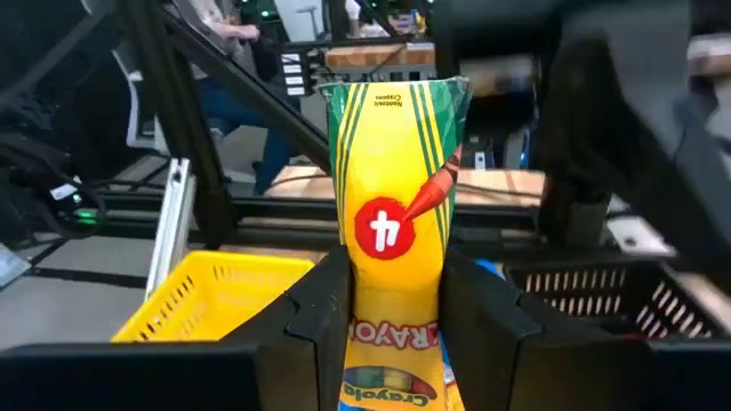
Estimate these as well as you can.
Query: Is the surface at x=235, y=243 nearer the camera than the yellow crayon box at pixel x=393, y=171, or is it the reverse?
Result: Looks like the yellow crayon box at pixel x=393, y=171.
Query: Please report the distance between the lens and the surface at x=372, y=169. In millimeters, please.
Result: Looks like 89 millimeters.
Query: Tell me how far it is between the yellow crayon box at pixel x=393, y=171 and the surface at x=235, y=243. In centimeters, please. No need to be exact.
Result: Around 35 centimeters, point to point.
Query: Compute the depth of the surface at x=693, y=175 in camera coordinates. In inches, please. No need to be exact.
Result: I'd say 4 inches.
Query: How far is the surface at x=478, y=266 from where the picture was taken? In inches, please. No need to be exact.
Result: Approximately 4 inches.
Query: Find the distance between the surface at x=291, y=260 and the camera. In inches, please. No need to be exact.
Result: 12 inches.
